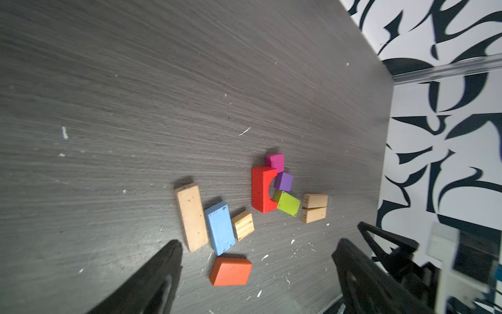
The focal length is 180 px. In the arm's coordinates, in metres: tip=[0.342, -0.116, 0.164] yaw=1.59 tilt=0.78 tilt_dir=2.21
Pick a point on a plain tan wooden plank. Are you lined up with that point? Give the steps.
Plain tan wooden plank: pixel (187, 193)
Going straight down, the gripper lands at: (179, 193)
Offset right in the image ≈ 0.008 m
Offset up in the image ≈ -0.002 m
Image right, in the arm's axes = (cos(yaw), sin(yaw)) = (cos(1.59), sin(1.59)) = (-0.019, 1.000)
Image up, in the arm's axes = (-sin(yaw), cos(yaw)) = (-1.000, -0.019)
Move = offset right × image right + offset up × image up = 0.008 × (-0.019, 1.000) + (-0.002) × (-1.000, -0.019) = (0.002, 0.008) m
Target = tip + move = (0.342, -0.116) + (0.002, 0.008) = (0.344, -0.108) m
Length of the move = √(0.002² + 0.008²) = 0.008 m
Lined up (within 0.02 m)? 0.008 < 0.02, so yes
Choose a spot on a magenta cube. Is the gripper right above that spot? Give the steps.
Magenta cube: pixel (274, 159)
Going straight down, the gripper lands at: (179, 193)
Offset right in the image ≈ 0.149 m
Offset up in the image ≈ 0.027 m
Image right, in the arm's axes = (cos(yaw), sin(yaw)) = (cos(1.59), sin(1.59)) = (-0.019, 1.000)
Image up, in the arm's axes = (-sin(yaw), cos(yaw)) = (-1.000, -0.019)
Move = offset right × image right + offset up × image up = 0.149 × (-0.019, 1.000) + 0.027 × (-1.000, -0.019) = (-0.030, 0.148) m
Target = tip + move = (0.342, -0.116) + (-0.030, 0.148) = (0.312, 0.032) m
Length of the move = √((-0.030)² + 0.148²) = 0.151 m
Lined up (within 0.02 m)? 0.151 ≥ 0.02, so no
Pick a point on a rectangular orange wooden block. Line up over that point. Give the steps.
Rectangular orange wooden block: pixel (230, 272)
Going straight down, the gripper lands at: (179, 193)
Offset right in the image ≈ 0.069 m
Offset up in the image ≈ -0.120 m
Image right, in the arm's axes = (cos(yaw), sin(yaw)) = (cos(1.59), sin(1.59)) = (-0.019, 1.000)
Image up, in the arm's axes = (-sin(yaw), cos(yaw)) = (-1.000, -0.019)
Move = offset right × image right + offset up × image up = 0.069 × (-0.019, 1.000) + (-0.120) × (-1.000, -0.019) = (0.119, 0.071) m
Target = tip + move = (0.342, -0.116) + (0.119, 0.071) = (0.461, -0.045) m
Length of the move = √(0.119² + 0.071²) = 0.139 m
Lined up already (within 0.02 m)? 0.139 ≥ 0.02, so no
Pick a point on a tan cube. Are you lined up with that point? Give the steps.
Tan cube: pixel (314, 201)
Going straight down, the gripper lands at: (179, 193)
Offset right in the image ≈ 0.274 m
Offset up in the image ≈ -0.064 m
Image right, in the arm's axes = (cos(yaw), sin(yaw)) = (cos(1.59), sin(1.59)) = (-0.019, 1.000)
Image up, in the arm's axes = (-sin(yaw), cos(yaw)) = (-1.000, -0.019)
Move = offset right × image right + offset up × image up = 0.274 × (-0.019, 1.000) + (-0.064) × (-1.000, -0.019) = (0.059, 0.275) m
Target = tip + move = (0.342, -0.116) + (0.059, 0.275) = (0.401, 0.159) m
Length of the move = √(0.059² + 0.275²) = 0.281 m
Lined up (within 0.02 m)? 0.281 ≥ 0.02, so no
